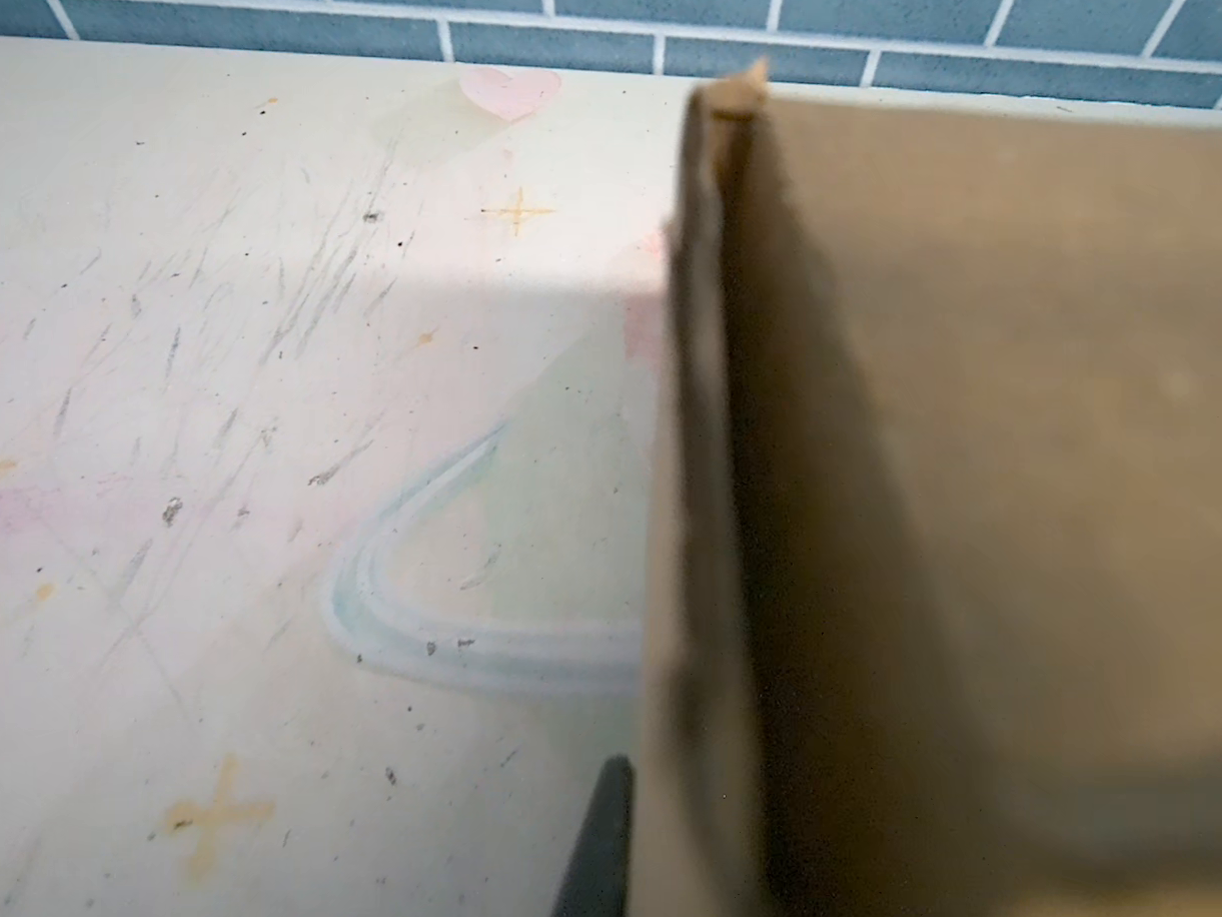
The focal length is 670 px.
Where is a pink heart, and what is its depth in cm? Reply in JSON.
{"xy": [500, 93], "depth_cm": 35.2}
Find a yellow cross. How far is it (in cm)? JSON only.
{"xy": [213, 815], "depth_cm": 15.9}
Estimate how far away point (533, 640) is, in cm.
18.6
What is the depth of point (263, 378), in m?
0.236
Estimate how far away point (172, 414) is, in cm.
22.6
